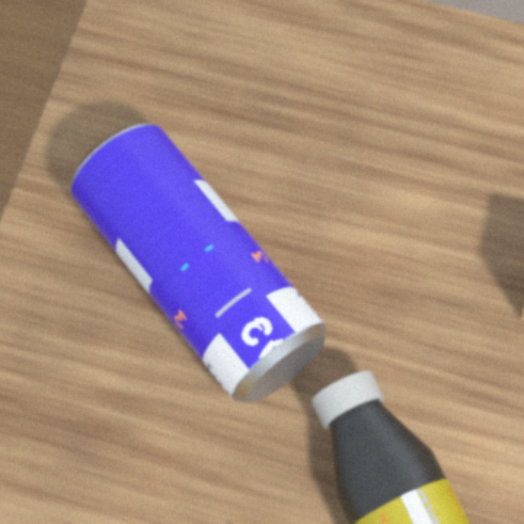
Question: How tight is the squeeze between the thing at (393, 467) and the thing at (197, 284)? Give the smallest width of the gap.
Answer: 0.018m

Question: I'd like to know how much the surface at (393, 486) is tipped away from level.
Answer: 0 degrees

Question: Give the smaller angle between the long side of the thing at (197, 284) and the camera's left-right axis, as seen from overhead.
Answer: 52 degrees

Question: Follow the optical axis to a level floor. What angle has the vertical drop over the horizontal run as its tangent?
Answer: 71 degrees

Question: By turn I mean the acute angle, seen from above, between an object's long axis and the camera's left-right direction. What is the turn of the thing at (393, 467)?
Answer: 65 degrees

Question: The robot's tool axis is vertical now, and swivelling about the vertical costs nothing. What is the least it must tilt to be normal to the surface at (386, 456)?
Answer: 22 degrees

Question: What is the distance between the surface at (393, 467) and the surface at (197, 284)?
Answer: 0.117m

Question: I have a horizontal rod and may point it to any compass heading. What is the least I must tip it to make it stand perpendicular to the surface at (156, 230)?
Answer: 74 degrees

